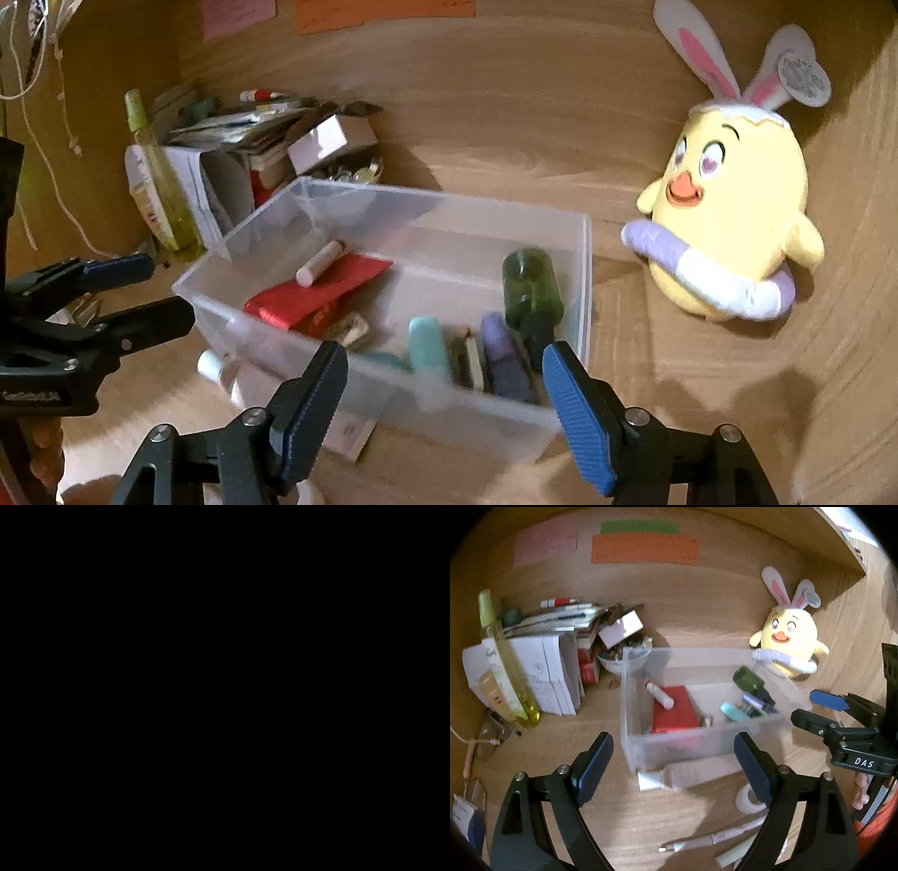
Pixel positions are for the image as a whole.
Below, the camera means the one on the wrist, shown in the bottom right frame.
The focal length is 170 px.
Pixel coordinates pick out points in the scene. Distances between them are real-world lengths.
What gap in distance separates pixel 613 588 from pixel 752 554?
1.066 feet

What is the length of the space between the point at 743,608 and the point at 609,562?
32.6 centimetres

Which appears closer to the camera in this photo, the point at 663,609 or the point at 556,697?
the point at 556,697

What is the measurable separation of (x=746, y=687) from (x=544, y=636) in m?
0.327

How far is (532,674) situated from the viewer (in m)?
0.183

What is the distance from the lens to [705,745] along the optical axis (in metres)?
0.179

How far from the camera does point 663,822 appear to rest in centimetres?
14.3

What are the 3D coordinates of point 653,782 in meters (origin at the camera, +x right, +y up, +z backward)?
(-0.023, -0.101, -0.164)

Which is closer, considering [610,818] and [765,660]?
[610,818]

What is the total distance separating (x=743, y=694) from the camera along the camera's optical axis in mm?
286

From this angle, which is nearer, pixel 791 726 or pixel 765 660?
pixel 791 726

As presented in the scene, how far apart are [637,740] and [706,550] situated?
365mm

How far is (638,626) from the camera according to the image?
0.276 m

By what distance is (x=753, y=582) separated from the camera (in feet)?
1.084

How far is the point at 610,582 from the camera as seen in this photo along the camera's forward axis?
0.271 meters

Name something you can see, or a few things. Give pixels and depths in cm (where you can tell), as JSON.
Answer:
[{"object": "clear plastic bin", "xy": [629, 703]}, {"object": "tape roll", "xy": [747, 798], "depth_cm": 14.7}, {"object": "white tube", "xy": [674, 776], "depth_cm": 17.9}, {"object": "yellow spray bottle", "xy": [506, 675]}, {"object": "yellow plush chick", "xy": [788, 639], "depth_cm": 31.1}, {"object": "green bottle", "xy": [750, 679], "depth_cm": 29.2}]

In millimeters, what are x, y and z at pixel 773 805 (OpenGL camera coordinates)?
(39, -46, -48)

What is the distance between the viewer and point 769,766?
0.071m
